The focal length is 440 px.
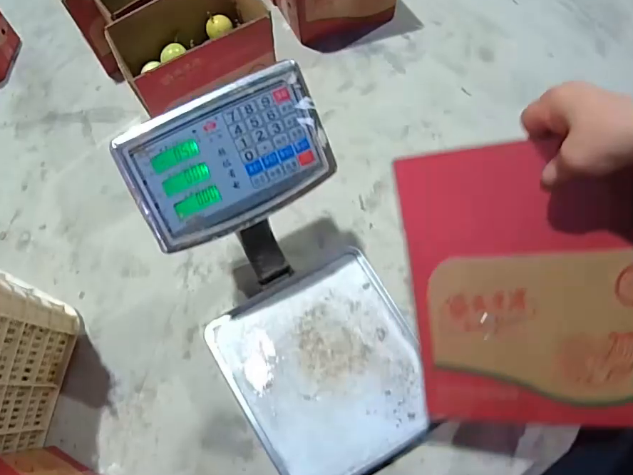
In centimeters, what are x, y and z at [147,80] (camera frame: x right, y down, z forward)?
(-27.7, -25.9, 65.2)

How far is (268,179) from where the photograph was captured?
20.37 inches

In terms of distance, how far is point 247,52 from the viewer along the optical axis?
2.348 feet

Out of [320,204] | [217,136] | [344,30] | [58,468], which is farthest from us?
[344,30]

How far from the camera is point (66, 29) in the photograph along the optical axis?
1107 millimetres

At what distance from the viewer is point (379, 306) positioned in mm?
703

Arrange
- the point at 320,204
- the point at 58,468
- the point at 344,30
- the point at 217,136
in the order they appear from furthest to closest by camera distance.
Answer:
the point at 344,30 → the point at 320,204 → the point at 58,468 → the point at 217,136

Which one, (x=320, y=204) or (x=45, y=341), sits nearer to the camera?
(x=45, y=341)

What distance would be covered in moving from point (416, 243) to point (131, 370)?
2.029 feet

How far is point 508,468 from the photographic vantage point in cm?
67.7

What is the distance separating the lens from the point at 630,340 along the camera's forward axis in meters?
0.30

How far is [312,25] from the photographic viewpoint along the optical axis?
95.6 centimetres

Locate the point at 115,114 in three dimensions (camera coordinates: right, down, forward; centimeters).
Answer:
(-48.5, -29.9, 95.5)

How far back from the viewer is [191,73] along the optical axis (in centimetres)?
68.2

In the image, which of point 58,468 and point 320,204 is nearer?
point 58,468

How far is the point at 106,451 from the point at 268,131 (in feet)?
2.19

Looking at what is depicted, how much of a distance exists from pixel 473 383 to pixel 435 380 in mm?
44

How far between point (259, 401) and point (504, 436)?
0.45 metres

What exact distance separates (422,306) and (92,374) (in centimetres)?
67.2

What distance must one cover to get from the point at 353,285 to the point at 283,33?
0.70 m

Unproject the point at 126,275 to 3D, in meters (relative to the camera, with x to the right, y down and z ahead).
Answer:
(-0.380, 0.076, 0.820)

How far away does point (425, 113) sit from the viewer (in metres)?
0.94
